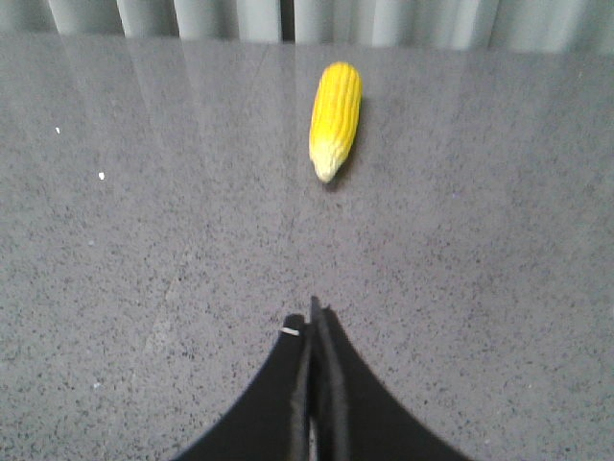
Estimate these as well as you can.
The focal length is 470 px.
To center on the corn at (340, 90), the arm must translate right.
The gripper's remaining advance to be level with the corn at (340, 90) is 16 in.
